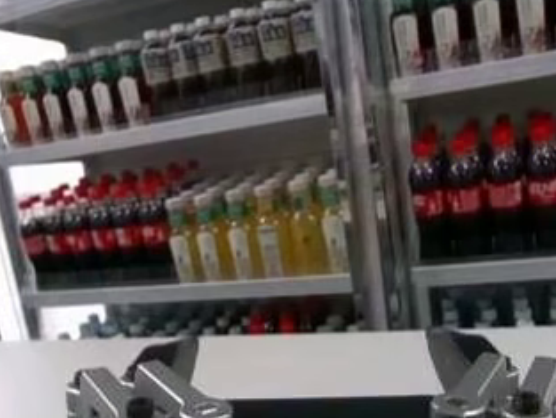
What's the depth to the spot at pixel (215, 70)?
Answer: 1.254 meters.
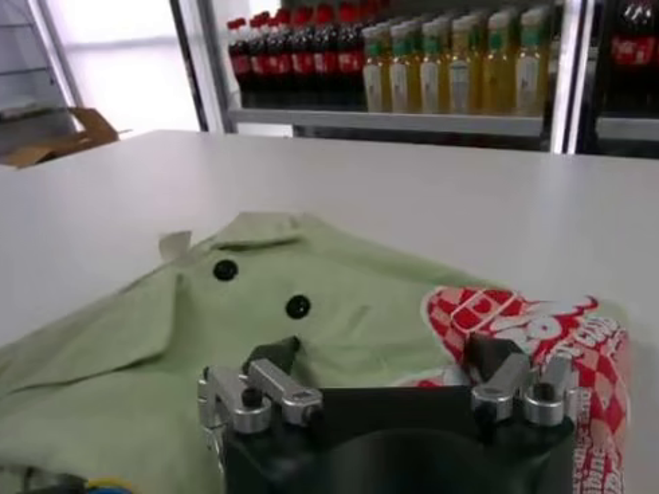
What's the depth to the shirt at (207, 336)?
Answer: 0.275 meters.
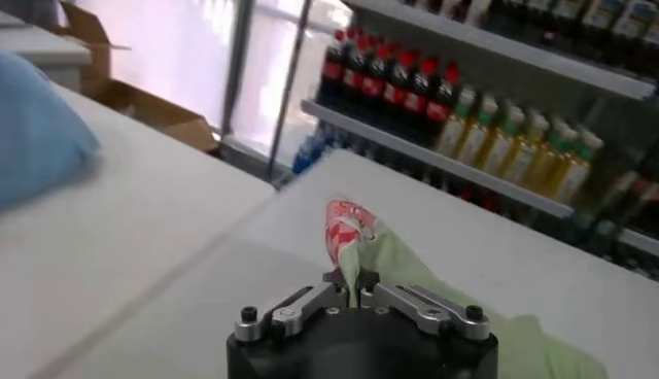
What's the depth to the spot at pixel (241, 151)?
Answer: 2.137 meters.
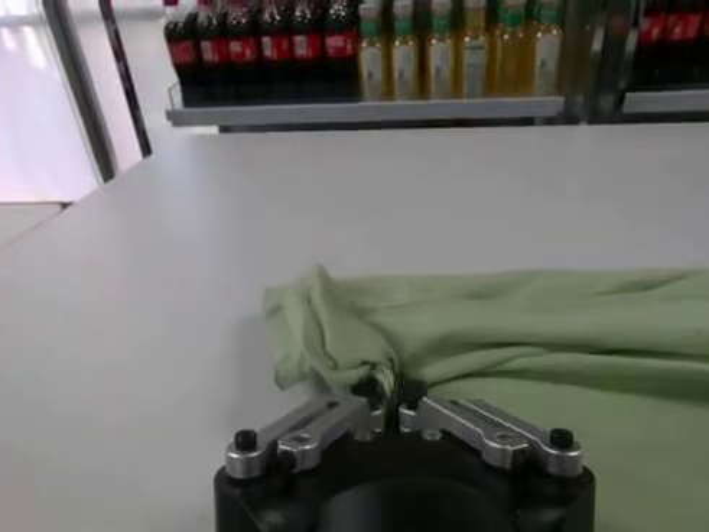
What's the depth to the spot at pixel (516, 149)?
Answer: 0.529 meters.
